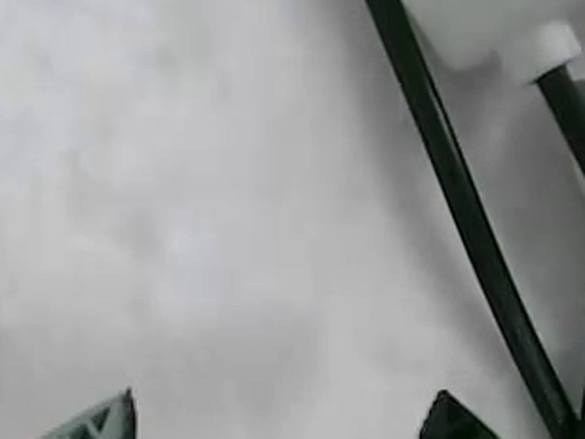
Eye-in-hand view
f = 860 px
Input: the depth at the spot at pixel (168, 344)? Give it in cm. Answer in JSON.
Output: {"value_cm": 14.2}
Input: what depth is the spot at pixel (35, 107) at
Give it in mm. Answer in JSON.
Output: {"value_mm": 142}
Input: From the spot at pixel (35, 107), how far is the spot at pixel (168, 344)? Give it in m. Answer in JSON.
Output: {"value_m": 0.046}
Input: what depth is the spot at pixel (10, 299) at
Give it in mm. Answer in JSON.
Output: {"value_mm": 141}
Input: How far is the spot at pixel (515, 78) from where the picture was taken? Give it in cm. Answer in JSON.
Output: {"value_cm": 13.4}
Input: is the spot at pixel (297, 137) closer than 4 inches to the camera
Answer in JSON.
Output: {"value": false}
